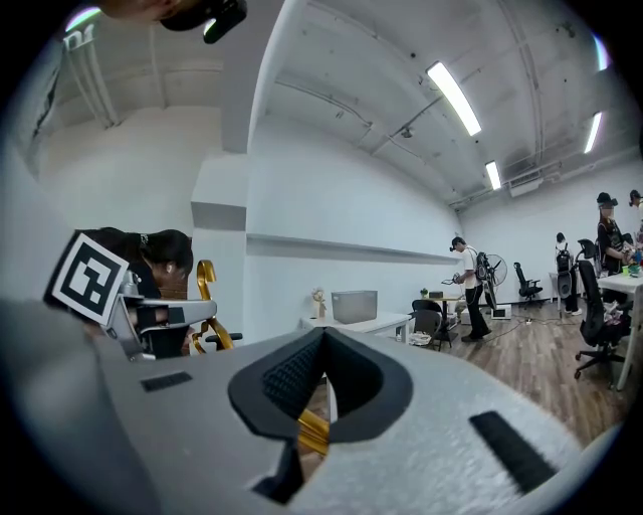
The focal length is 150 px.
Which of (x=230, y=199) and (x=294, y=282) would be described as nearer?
(x=230, y=199)

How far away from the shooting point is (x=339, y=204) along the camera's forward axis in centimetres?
166.3

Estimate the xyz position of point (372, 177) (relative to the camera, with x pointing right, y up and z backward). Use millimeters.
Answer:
(739, 1126, -2070)

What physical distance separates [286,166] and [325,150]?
663mm

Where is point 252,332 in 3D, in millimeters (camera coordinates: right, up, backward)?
(-606, -689, -1157)

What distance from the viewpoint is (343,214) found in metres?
1.655

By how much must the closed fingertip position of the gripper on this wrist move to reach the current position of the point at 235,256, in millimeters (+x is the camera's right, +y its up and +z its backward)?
(-661, 22, -962)

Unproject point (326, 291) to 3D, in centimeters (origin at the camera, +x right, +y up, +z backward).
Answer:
(3.4, -39.9, -154.9)

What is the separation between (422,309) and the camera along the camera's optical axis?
5.926 feet

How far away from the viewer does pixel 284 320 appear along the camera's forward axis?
130.4 cm

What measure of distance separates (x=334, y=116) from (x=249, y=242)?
1.946m

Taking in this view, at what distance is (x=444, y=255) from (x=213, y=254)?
3.852m

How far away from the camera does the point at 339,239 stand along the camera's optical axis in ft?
5.109

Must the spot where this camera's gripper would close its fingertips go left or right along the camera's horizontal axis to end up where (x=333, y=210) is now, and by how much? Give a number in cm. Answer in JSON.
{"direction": "right", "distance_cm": 11.9}

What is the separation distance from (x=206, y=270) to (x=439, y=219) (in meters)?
4.099

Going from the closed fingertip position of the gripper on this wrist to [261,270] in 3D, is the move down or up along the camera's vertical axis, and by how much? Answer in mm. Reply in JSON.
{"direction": "down", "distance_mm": 102}

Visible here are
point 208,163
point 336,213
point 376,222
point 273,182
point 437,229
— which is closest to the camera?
point 208,163

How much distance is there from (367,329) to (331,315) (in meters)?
0.555

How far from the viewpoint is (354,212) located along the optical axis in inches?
68.47

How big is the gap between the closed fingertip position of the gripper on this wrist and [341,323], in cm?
119.4

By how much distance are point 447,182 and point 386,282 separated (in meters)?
2.879

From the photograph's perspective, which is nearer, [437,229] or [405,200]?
[405,200]

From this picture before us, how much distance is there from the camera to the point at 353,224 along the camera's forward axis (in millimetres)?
1690

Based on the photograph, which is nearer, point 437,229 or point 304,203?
point 304,203

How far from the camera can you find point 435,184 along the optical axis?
2.859 meters

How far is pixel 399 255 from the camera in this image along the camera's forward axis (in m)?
2.222

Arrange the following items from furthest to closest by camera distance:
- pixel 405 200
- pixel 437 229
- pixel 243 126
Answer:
pixel 437 229 > pixel 405 200 > pixel 243 126
